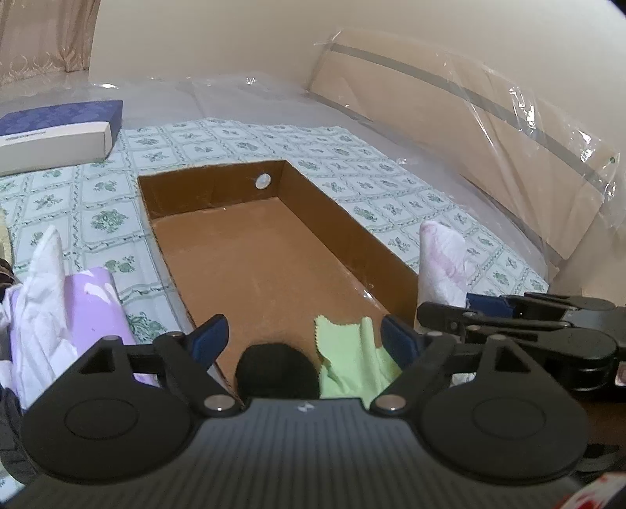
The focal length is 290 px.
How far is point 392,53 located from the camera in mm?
1135

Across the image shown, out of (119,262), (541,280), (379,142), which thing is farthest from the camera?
(379,142)

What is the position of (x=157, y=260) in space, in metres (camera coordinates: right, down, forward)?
(-0.157, 0.013, 0.282)

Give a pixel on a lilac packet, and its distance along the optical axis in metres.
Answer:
(98, 305), 0.159 metres

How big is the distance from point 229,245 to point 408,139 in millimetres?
1089

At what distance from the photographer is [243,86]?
1110 mm

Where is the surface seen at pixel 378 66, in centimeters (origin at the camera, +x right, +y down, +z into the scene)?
(35.6, -89.5, 120.5)

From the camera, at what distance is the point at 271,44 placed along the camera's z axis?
4.038 ft

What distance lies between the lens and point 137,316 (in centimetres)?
22.9

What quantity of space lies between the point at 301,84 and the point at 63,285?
66.53 inches

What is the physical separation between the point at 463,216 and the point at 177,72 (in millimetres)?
1282

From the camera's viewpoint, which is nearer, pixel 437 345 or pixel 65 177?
pixel 437 345

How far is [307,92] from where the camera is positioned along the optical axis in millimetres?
1485

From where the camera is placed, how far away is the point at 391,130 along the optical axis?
4.006 feet

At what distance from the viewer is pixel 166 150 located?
48.5 centimetres

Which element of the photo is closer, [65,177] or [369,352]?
[369,352]

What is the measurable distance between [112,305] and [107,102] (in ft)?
1.997

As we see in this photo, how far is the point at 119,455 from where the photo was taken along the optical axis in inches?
1.41
